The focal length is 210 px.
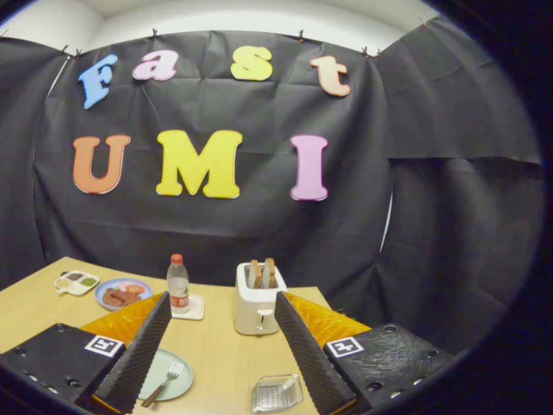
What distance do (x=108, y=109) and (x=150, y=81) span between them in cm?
26.0

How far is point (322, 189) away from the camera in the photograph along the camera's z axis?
0.893 m

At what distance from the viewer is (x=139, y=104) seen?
70.4 cm

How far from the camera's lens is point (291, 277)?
92.2cm

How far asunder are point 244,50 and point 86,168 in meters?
1.031

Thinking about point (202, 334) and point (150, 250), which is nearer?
point (202, 334)

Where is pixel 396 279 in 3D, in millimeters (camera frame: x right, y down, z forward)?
(532, 342, 742)

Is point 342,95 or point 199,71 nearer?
point 199,71

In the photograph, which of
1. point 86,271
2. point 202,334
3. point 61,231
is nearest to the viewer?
point 202,334

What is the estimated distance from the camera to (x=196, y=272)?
83.0 centimetres

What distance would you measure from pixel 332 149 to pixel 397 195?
37.5cm

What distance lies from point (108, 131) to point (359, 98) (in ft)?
4.036

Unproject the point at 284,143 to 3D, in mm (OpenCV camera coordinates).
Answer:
(42, -306, 858)

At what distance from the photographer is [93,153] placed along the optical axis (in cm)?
67.5

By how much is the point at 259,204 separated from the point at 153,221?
17.77 inches

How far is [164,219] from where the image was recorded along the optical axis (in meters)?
0.789

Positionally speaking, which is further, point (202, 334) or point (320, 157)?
point (320, 157)

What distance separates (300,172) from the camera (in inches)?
34.29

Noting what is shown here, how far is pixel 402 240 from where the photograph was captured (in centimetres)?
77.3

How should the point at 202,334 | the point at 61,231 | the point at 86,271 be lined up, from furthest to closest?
1. the point at 61,231
2. the point at 86,271
3. the point at 202,334

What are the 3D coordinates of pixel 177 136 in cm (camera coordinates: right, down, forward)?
(-39.8, -34.2, 76.8)

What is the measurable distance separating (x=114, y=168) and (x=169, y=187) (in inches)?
11.33

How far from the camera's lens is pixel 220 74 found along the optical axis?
0.770 metres
